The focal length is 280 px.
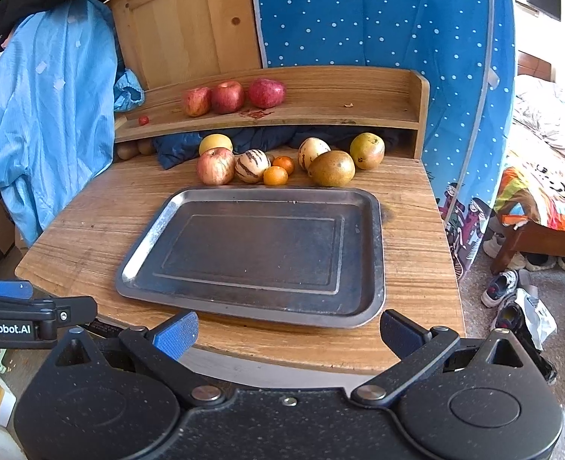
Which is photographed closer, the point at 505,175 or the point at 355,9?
the point at 355,9

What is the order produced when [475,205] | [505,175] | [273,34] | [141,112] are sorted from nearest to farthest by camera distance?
[273,34] → [475,205] → [141,112] → [505,175]

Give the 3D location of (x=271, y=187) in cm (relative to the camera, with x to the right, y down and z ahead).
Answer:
(-1.5, -5.9, 38.5)

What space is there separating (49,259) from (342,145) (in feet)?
1.830

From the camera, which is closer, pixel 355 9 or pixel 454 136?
pixel 355 9

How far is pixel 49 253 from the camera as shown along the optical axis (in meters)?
0.370

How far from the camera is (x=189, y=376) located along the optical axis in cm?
6.0

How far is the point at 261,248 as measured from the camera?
0.322m

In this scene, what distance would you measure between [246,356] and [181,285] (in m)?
0.116

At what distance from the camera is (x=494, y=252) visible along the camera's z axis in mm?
1064

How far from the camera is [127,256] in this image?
0.321m

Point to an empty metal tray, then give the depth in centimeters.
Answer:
[374, 248], 28.0 centimeters

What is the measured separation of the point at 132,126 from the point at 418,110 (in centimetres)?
61.0

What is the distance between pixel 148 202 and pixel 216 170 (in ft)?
0.450

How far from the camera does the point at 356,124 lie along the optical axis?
42.6 cm

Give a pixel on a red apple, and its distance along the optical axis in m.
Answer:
(215, 166), 0.402 m

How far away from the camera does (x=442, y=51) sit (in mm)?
355

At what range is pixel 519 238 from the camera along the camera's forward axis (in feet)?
2.799

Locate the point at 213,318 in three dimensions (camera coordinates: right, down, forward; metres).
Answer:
(-0.068, 0.085, 0.259)
